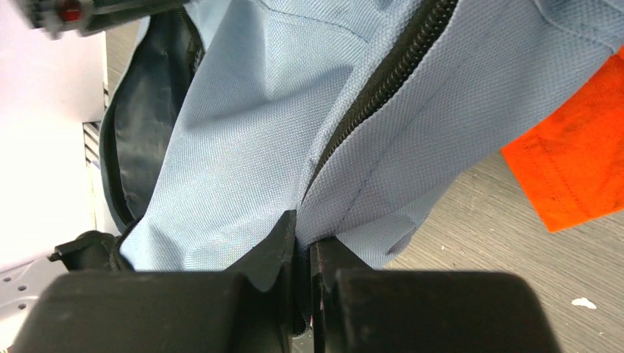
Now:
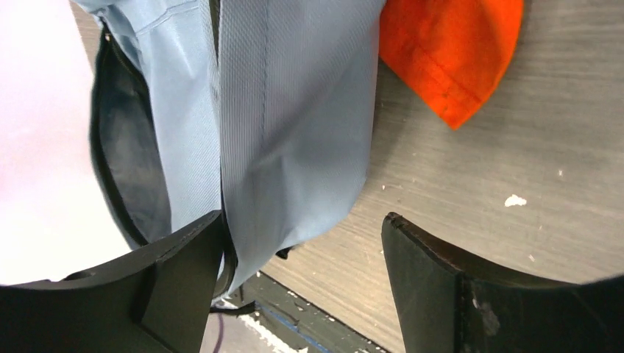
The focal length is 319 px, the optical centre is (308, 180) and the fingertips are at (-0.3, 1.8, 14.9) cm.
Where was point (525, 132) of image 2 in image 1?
[622, 248]
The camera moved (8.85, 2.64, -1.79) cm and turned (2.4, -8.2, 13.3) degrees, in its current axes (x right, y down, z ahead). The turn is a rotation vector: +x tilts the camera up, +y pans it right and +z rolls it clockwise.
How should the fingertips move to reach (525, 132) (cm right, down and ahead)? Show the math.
Same point in image 1: (622, 248)
Lens distortion: small
Corrected for the turn = (622, 248) rotated by (-2.4, 8.2, -13.3) degrees = (741, 181)
Disparity in x = 741 - 525 = 216 px
Pixels from centre = 741 - 308 = 433 px
Depth = (focal length · move right - pixels from centre · move ahead) / disparity = (319 · 8.85 - 433 · (-1.79)) / 216 = (2823.15 - (-775.07)) / 216 = 3598.22 / 216 = 16.7 cm
Right of the camera ≈ 11.5 cm
Down from the camera ≈ -2.6 cm
Offset = (right, down, depth) - fingertips = (11.5, -2.6, 16.7) - (-0.3, 1.8, 14.9) = (11.8, -4.4, 1.8) cm
Between the fingers? no
